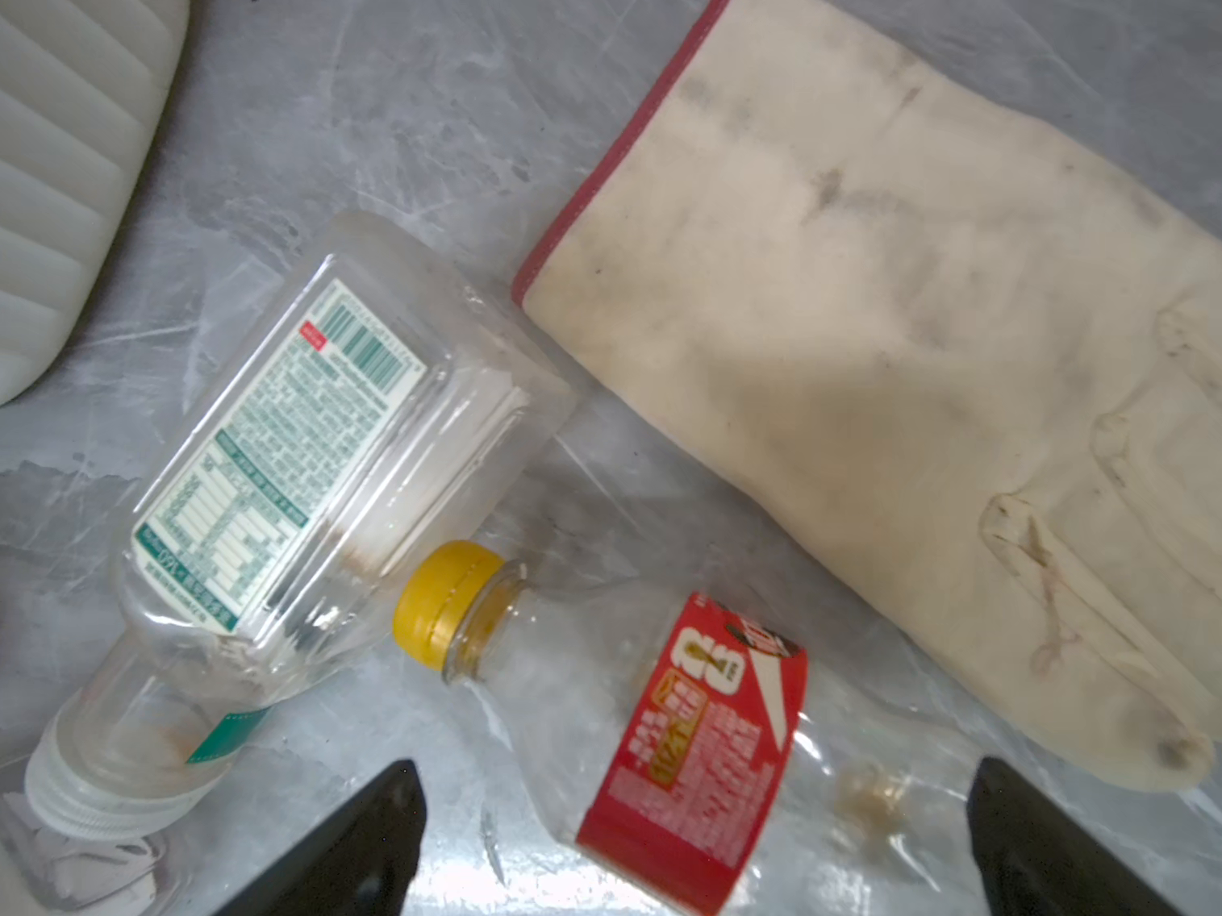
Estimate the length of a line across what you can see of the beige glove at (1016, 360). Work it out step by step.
True span ≈ 13.1 cm
Endpoints: (846, 581), (1148, 192)
Span in pixels = √((1148 - 846)² + (581 - 192)²) = 492 px
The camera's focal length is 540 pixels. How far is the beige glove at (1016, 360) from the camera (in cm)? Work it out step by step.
Depth = focal length · true span / span in pixels = 540 · 13.1 / 492 = 14.4 cm
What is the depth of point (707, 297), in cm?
16.6
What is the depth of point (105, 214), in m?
0.178
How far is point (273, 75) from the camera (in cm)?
19.5
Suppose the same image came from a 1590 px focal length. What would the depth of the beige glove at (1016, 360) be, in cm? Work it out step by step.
Depth = focal length · true span / span in pixels = 1590 · 13.1 / 492 = 42.3 cm
